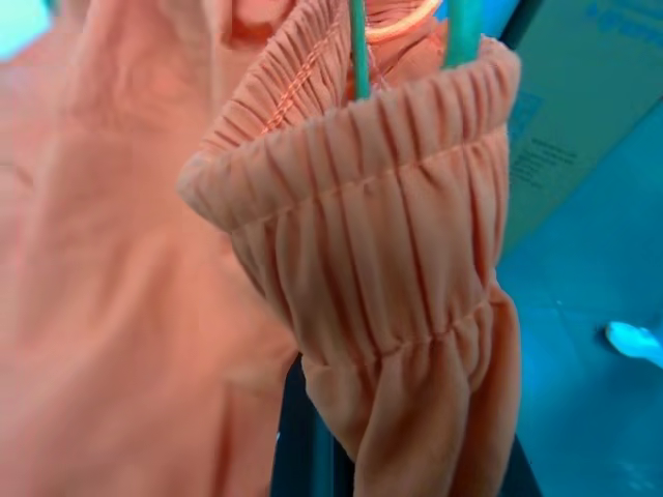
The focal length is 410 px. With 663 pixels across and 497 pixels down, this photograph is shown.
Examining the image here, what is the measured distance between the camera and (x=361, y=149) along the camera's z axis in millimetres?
60

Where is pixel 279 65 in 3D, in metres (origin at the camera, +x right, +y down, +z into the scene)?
(-0.009, -0.035, 0.079)

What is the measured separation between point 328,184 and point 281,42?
38mm

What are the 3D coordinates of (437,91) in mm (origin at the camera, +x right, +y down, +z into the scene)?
(16, -23, 59)

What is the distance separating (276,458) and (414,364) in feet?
0.079

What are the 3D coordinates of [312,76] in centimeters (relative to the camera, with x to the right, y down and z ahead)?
(-0.3, -3.5, 8.4)

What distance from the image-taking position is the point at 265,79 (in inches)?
2.99

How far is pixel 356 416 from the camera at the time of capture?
63 mm

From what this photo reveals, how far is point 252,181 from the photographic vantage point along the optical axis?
2.29 inches

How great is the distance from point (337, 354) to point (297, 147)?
0.103 feet

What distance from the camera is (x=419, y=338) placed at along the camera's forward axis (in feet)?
0.201

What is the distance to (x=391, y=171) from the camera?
0.199 ft

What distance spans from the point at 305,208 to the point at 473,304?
2.9 centimetres

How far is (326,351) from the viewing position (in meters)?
0.062

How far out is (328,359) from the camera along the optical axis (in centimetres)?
6.3

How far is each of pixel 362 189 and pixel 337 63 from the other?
4.5 cm

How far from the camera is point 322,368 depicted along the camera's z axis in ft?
0.207
